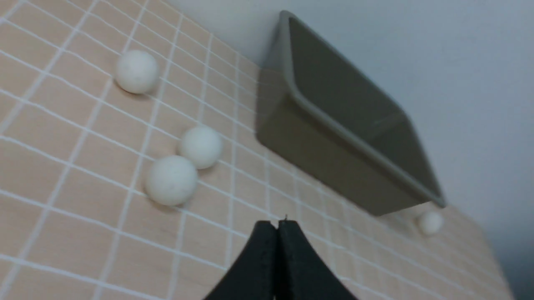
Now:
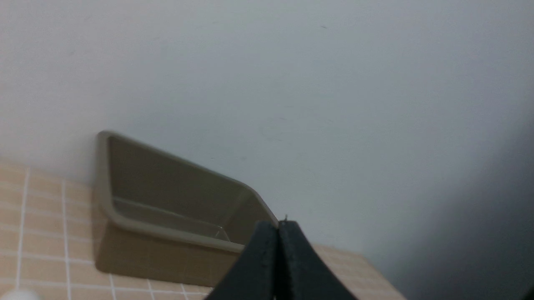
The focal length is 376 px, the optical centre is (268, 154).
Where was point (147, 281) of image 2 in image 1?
[293, 167]
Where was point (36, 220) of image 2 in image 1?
[215, 78]
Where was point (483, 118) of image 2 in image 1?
out of view
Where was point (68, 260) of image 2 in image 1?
[236, 121]
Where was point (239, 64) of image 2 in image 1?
out of view
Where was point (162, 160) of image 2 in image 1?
[329, 58]
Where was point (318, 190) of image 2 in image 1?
[471, 142]
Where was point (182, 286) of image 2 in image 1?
[320, 182]
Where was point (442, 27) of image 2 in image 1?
out of view
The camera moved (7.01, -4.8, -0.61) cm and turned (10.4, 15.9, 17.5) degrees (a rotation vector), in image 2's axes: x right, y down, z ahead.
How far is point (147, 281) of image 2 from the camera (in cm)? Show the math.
In image 1: (293, 167)
Lens distortion: small
Without the rotation = (293, 167) rotated by (-10.4, -15.9, -17.5) degrees = (202, 245)
Parallax in x = 202 - 147 = 55 px
Pixels from centre = 202 - 268 = -66 px
Depth = (focal length · move right - pixels from centre · move ahead) / parallax = (376 · 7.01 - (-66) · (-0.61)) / 55 = (2635.76 - 40.26) / 55 = 2595.5 / 55 = 47.2 cm
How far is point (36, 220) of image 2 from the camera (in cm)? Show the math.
In image 1: (215, 78)
Lens distortion: small
Without the rotation = (215, 78) rotated by (-10.4, -15.9, -17.5) degrees = (92, 180)
Parallax in x = 92 - 36 = 56 px
Pixels from centre = 92 - 268 = -176 px
Depth = (focal length · move right - pixels from centre · move ahead) / parallax = (376 · 7.01 - (-176) · (-0.61)) / 56 = (2635.76 - 107.36) / 56 = 2528.4 / 56 = 45.1 cm
